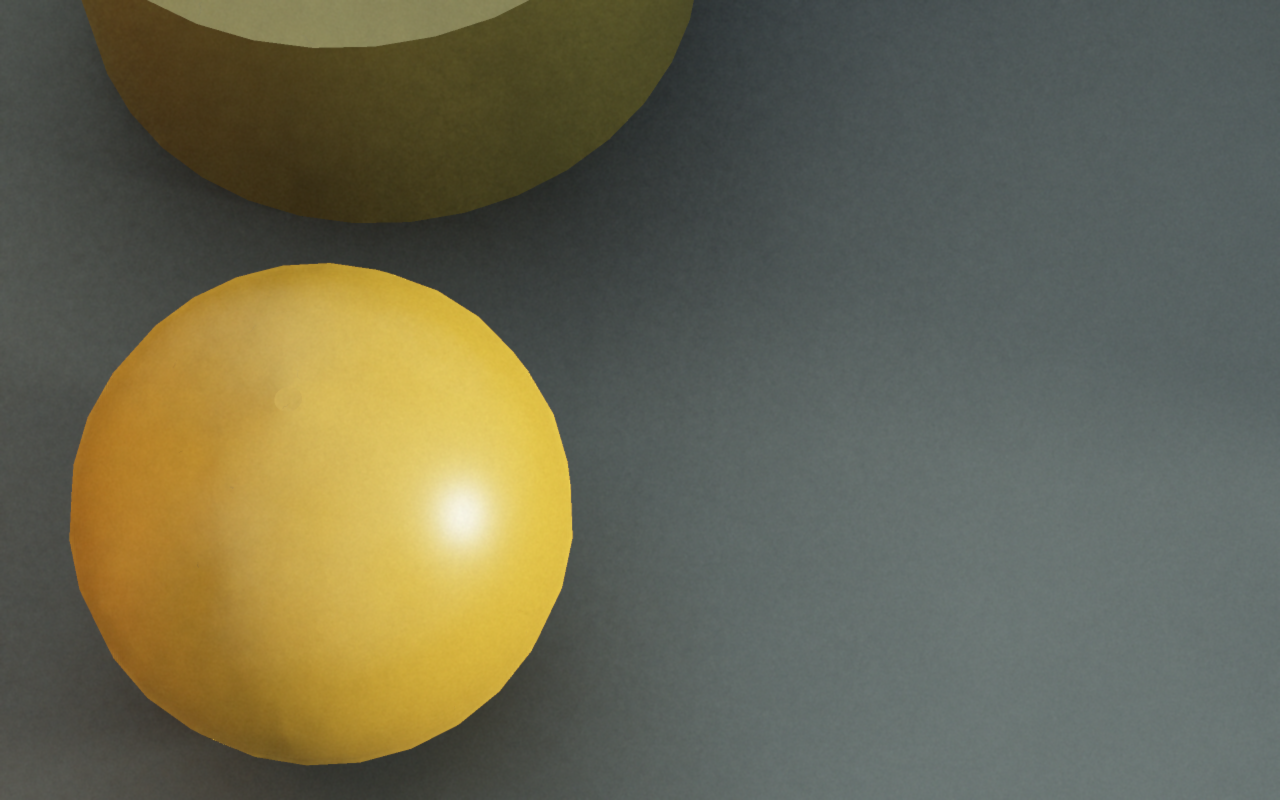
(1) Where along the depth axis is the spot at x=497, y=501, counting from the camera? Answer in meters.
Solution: 0.370
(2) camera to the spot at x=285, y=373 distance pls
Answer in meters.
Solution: 0.365
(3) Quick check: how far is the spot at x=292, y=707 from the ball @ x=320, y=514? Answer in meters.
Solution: 0.027
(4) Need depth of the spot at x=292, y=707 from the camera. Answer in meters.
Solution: 0.369
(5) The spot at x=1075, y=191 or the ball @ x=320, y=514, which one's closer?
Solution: ball @ x=320, y=514
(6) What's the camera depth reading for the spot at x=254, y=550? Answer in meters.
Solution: 0.359
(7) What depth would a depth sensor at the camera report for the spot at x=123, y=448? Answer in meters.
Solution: 0.370
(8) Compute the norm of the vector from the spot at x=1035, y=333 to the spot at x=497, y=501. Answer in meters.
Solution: 0.106
